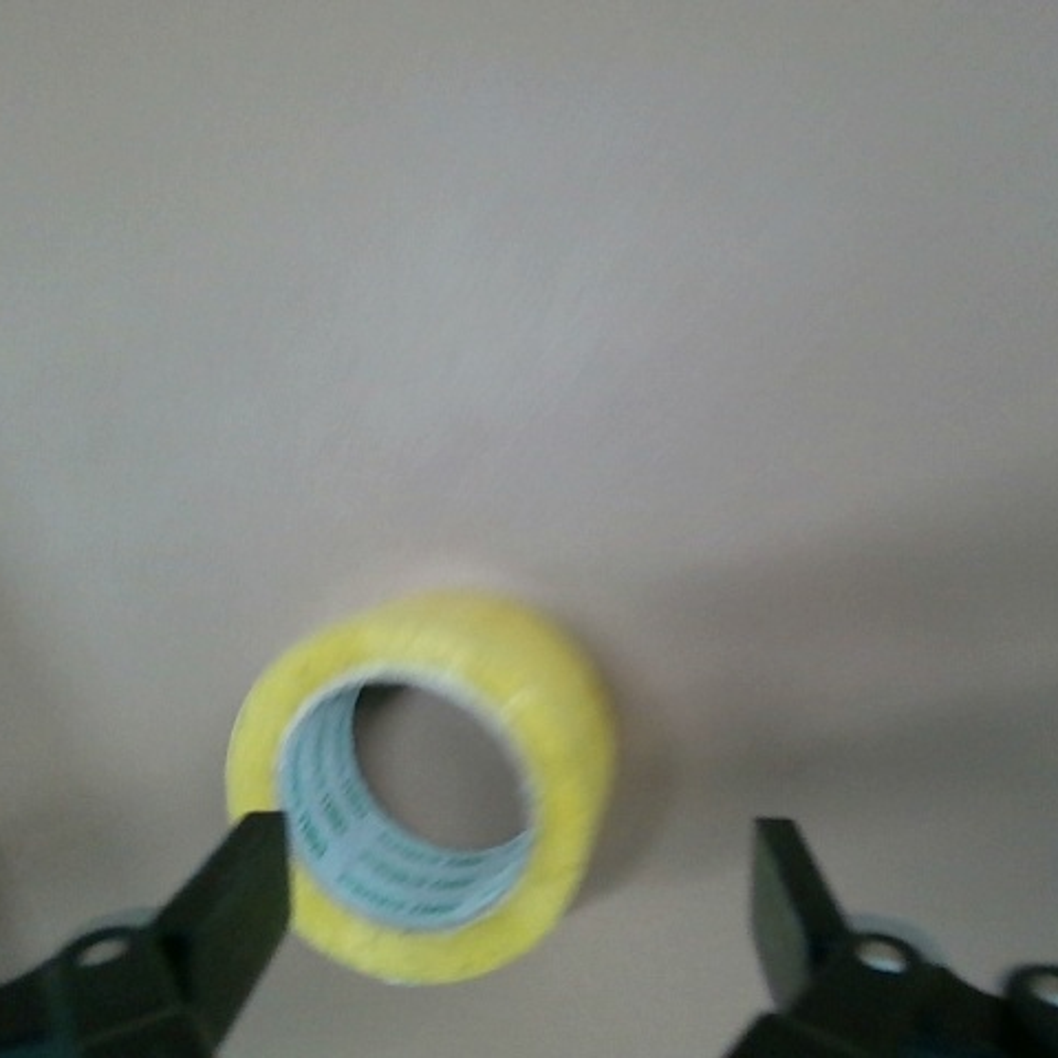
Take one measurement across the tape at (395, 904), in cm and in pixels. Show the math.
Physical size ≈ 10.9 cm
Edges: (345, 623), (526, 948)
Size in pixels = √((526 - 345)² + (948 - 623)²) = 372 px
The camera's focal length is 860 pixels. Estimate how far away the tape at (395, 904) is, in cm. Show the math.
Distance = focal length · physical size / size in pixels = 860 · 10.9 / 372 = 25.2 cm
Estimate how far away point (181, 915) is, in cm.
11.7
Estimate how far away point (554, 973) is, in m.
0.30
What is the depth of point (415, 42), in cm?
28.3
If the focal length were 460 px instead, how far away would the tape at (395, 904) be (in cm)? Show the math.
Distance = focal length · physical size / size in pixels = 460 · 10.9 / 372 = 13.5 cm
